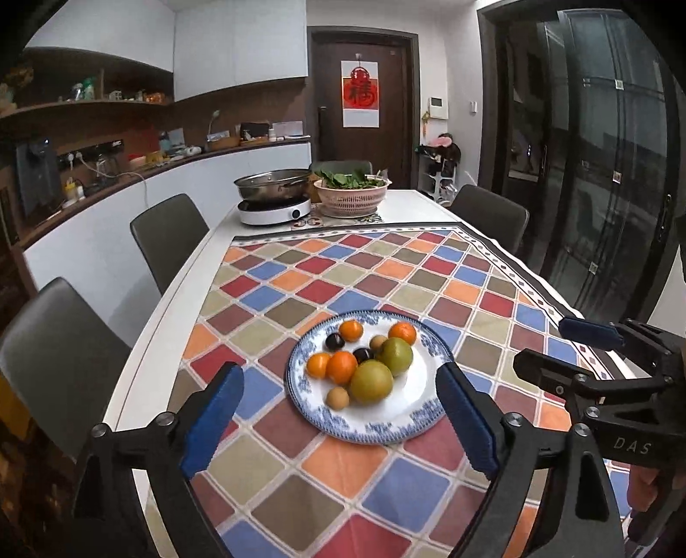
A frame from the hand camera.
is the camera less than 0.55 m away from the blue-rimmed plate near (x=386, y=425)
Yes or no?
yes
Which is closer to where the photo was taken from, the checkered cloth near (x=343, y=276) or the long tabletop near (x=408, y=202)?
checkered cloth
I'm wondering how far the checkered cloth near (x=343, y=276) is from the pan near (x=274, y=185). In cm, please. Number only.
38.9
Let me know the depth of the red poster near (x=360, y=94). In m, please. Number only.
1.959
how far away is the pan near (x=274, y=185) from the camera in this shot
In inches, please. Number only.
28.7
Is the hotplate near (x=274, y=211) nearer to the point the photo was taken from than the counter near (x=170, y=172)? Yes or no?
yes
